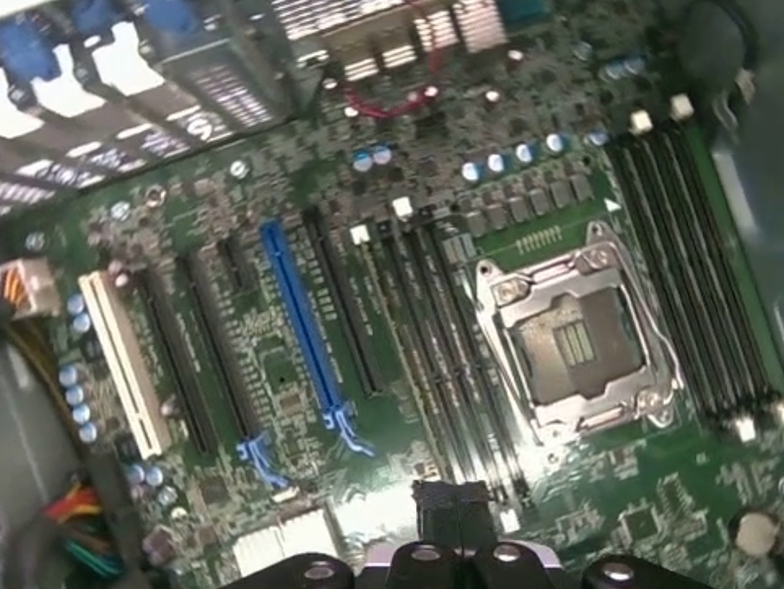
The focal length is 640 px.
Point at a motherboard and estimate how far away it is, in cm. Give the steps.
Pixel: (337, 308)
Endpoints: (126, 464), (745, 263)
Size in pixels = sqrt((745 - 126)^2 + (464 - 263)^2) = 651 px
Real size ≈ 30.9 cm
Distance from the camera = focal length * real size / size in pixels = 640 * 30.9 / 651 = 30.4 cm
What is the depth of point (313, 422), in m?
0.30
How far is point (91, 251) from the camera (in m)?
0.30
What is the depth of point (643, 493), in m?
0.31
